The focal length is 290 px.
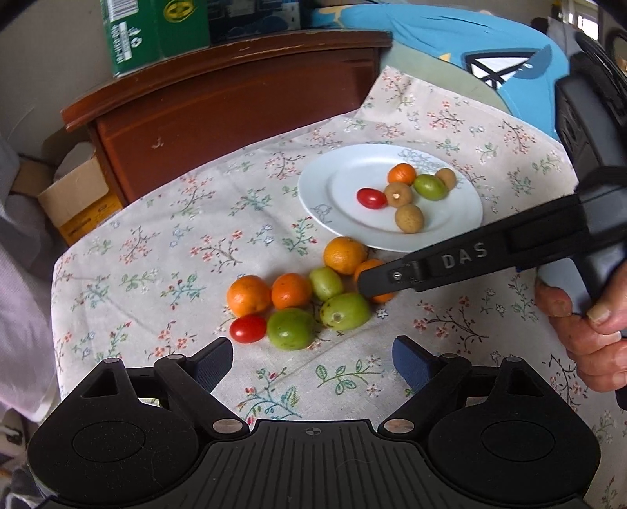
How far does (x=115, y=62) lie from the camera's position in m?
0.196

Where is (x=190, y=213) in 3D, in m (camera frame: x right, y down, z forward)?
(-0.141, -0.065, 0.307)

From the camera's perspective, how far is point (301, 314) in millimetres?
195

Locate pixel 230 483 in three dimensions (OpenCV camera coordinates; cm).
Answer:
(-1.5, 3.9, 4.1)

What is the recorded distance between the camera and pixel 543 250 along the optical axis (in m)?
0.084

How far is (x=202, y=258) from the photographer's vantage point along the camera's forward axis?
265 millimetres

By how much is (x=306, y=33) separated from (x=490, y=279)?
1.209ft

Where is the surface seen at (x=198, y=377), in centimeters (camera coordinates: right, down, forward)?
(-4.2, 3.9, 9.7)

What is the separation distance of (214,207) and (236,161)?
91 mm

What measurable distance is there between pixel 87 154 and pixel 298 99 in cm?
44.9

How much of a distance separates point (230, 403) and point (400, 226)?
0.203 metres

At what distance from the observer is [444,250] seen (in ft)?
0.387

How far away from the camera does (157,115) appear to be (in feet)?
0.894

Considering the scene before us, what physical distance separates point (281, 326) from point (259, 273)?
7.2 centimetres

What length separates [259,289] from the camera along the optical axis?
207mm

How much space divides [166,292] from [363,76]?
1.459 feet

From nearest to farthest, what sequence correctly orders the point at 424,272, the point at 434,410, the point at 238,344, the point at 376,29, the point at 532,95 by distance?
the point at 434,410
the point at 424,272
the point at 238,344
the point at 532,95
the point at 376,29

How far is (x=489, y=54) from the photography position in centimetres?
26.1

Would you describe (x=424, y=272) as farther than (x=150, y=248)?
No

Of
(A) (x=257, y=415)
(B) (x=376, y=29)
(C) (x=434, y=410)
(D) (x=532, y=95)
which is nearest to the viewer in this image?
(C) (x=434, y=410)

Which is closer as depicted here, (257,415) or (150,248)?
(257,415)

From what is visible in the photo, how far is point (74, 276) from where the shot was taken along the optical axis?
253 mm
